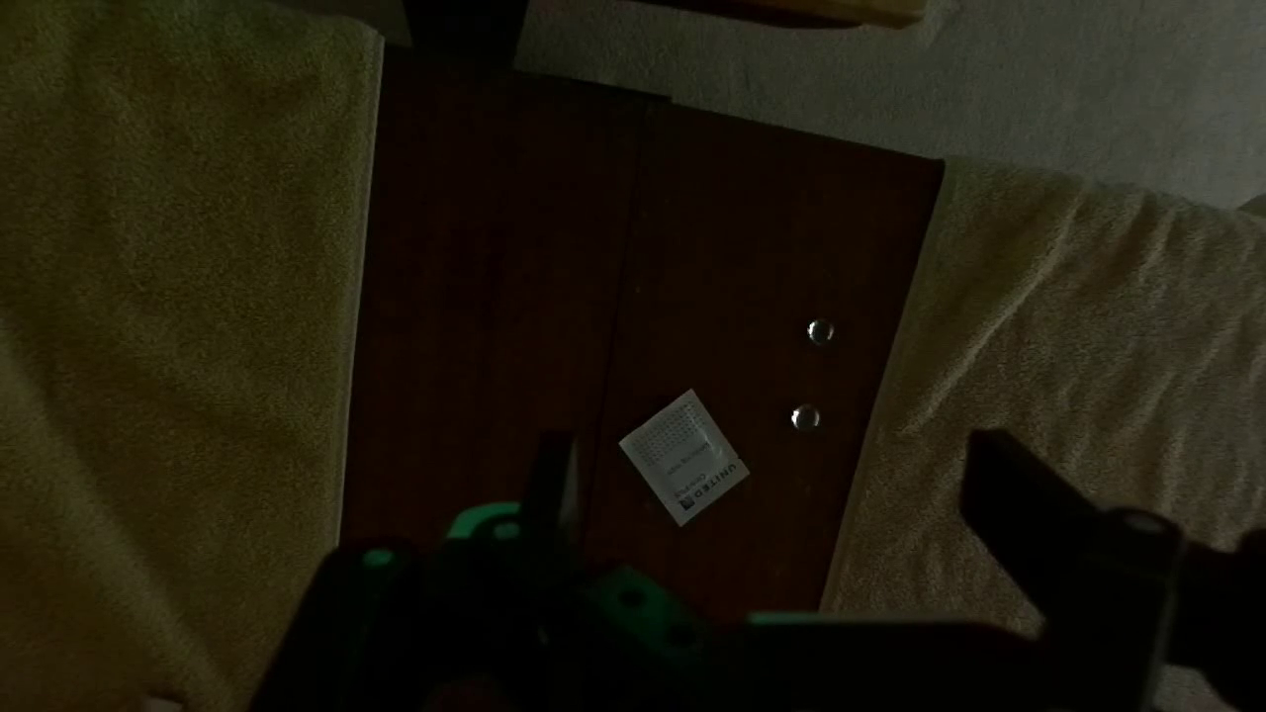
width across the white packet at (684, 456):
6.5 cm
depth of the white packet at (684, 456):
51.4 cm
